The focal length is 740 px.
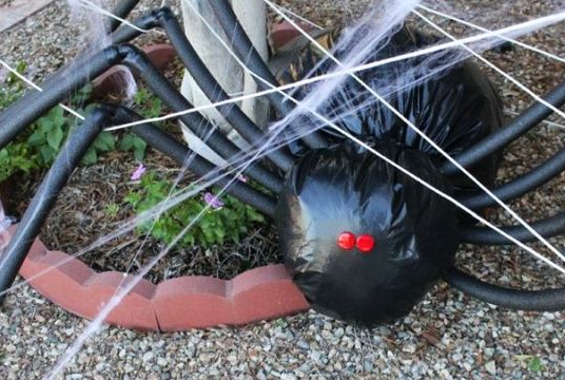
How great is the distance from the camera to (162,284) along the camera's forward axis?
239 cm

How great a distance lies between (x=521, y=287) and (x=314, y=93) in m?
0.98

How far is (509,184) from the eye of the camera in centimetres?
212

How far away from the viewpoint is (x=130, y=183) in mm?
2897

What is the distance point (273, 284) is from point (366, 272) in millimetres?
409

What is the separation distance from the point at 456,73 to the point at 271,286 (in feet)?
3.04

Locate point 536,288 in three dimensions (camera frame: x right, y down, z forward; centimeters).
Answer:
(86, 33, 244)

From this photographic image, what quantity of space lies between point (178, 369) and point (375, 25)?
130cm

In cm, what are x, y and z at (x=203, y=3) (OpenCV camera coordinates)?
(-28, -66, 266)

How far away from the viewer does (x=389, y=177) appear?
1998 millimetres

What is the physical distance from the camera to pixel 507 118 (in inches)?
122

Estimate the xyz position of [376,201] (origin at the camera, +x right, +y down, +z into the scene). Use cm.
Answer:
(25, 3, 198)

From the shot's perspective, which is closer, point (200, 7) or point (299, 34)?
point (200, 7)

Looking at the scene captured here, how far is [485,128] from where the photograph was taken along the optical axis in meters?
2.43

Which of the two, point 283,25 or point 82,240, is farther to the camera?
point 283,25

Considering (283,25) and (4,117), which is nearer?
(4,117)

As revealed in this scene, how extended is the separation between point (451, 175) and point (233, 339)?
87 centimetres

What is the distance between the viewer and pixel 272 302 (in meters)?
2.37

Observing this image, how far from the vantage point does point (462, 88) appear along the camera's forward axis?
7.88 feet

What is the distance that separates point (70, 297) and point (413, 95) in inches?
51.7

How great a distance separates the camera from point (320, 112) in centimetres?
232

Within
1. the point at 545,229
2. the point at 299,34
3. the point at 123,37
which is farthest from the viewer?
the point at 299,34

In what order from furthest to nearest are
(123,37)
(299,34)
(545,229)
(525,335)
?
(299,34), (123,37), (525,335), (545,229)
